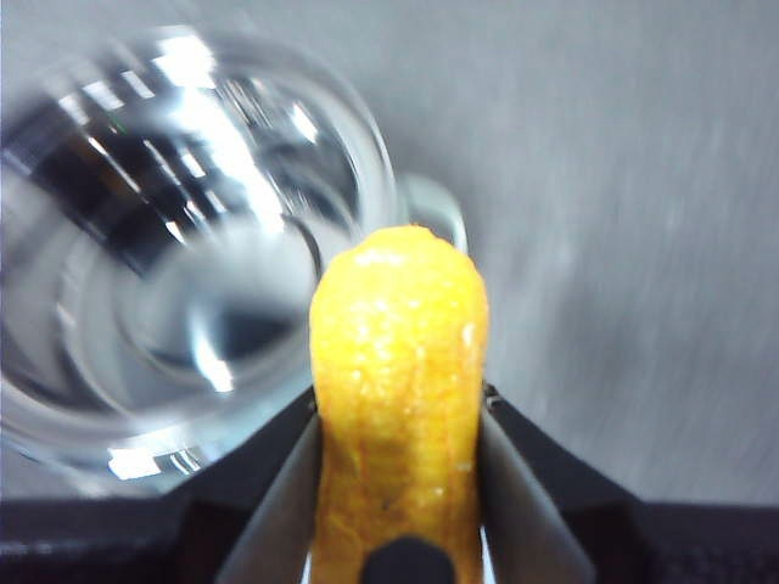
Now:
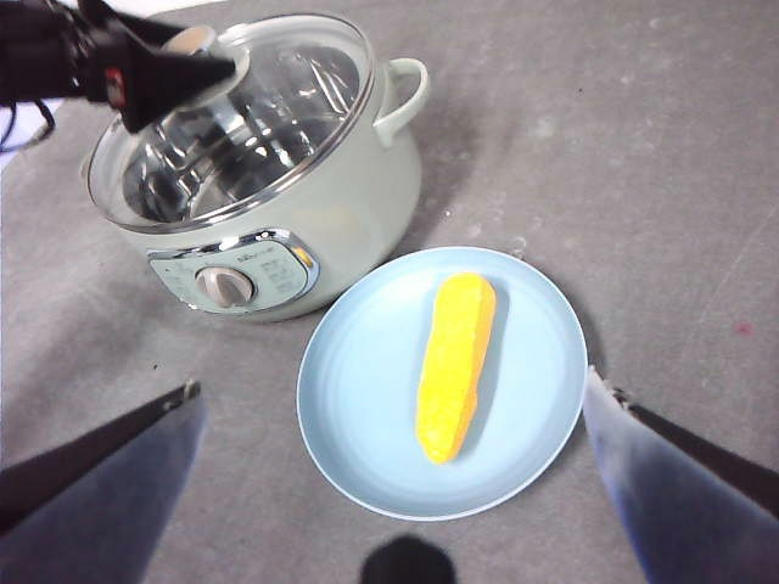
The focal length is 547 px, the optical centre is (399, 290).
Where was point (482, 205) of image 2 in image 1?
hidden
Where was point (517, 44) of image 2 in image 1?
[547, 99]
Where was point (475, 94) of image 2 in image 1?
[485, 163]
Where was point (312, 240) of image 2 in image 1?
hidden
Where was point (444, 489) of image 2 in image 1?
out of view
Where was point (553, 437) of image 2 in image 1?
out of view
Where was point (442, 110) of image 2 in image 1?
[440, 174]
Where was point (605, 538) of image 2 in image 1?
out of view
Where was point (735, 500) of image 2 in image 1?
on the gripper
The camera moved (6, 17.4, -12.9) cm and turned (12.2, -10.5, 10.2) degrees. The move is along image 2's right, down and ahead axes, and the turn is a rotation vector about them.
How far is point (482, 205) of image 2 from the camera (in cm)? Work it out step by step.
Match in image 1: hidden, so can't triangulate
Depth by eye ≈ 47.4 cm
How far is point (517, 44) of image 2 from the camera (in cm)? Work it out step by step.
Match in image 1: (547, 99)
Lens distortion: small
Without the rotation = (547, 99) rotated by (-12.2, 10.5, -10.2) degrees = (622, 183)
Shift in y = 183 − 44 = 139 px
Pixels from centre = 183 − 290 = -107 px
Depth = (focal length × move down − pixels from centre × move ahead) / shift = (547 × 17.4 − (-107) × (-12.9)) / 139 = (9517.8 − 1380.3) / 139 = 8137.5 / 139 = 58.5 cm
